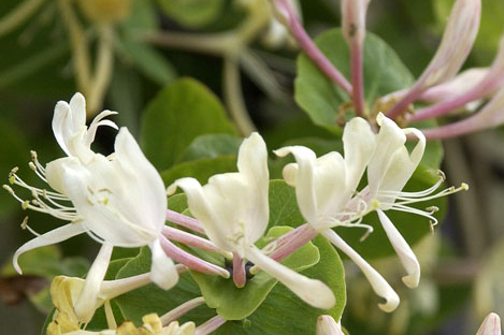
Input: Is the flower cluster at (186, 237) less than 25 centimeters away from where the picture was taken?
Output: no
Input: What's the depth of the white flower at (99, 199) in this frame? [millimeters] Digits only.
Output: 298
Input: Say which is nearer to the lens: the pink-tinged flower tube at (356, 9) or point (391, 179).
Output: point (391, 179)
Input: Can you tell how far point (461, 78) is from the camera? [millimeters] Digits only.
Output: 398
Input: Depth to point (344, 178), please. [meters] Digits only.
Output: 0.299
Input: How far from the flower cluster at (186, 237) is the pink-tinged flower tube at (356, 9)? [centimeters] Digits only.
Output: 10.9
